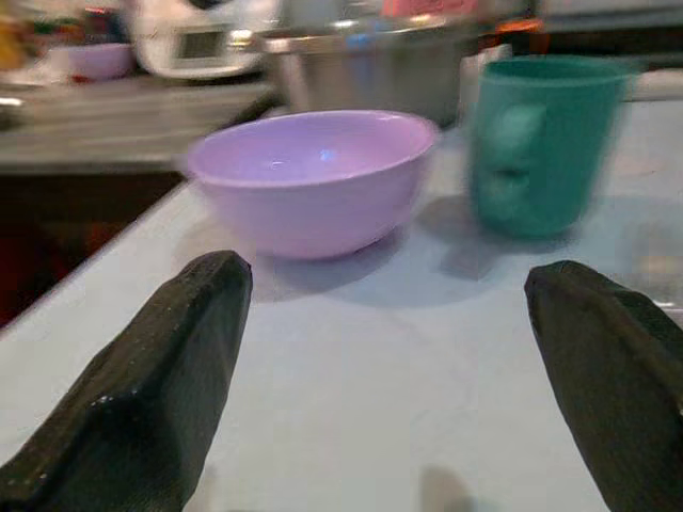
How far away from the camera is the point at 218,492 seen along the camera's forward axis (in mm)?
140

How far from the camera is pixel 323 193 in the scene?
0.194 metres

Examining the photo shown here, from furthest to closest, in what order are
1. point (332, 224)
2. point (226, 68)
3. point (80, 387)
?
point (226, 68)
point (332, 224)
point (80, 387)

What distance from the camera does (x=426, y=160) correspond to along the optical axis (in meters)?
0.222

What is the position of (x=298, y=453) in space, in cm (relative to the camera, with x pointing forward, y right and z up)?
(15.1, -1.5, -7.3)

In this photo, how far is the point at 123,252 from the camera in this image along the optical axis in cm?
28.8

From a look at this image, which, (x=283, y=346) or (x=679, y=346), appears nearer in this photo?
(x=679, y=346)

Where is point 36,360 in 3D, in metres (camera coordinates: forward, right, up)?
(0.202, -0.143, -0.053)

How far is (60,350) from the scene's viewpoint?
0.207m

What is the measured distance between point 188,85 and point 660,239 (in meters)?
0.799

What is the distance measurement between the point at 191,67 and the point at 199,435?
853 mm

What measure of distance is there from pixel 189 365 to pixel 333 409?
0.112 meters

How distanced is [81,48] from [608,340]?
4.043ft

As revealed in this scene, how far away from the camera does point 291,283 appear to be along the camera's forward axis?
23.9 centimetres

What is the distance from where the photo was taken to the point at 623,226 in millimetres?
271

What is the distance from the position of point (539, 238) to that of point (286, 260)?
0.150m

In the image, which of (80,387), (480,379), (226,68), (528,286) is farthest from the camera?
(226,68)

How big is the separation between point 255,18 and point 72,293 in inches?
27.33

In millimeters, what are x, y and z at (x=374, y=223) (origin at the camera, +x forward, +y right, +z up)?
(221, 17, 12)

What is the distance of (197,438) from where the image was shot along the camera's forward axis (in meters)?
0.072

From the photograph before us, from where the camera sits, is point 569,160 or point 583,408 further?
point 569,160

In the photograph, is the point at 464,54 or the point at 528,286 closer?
the point at 528,286

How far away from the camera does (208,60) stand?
31.23 inches
